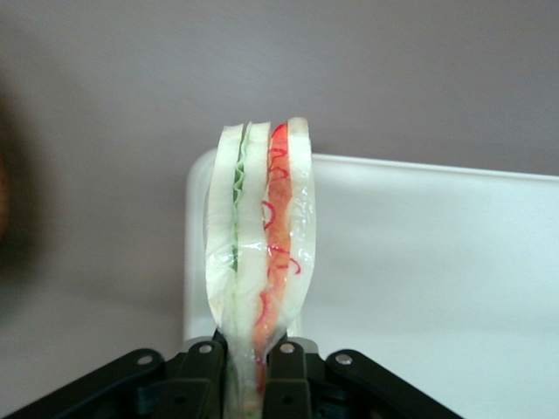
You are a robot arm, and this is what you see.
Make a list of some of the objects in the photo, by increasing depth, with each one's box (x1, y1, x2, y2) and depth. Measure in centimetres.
1. brown round object: [0, 155, 9, 241]; 25.6 cm
2. white plastic tray: [184, 151, 559, 418]; 28.4 cm

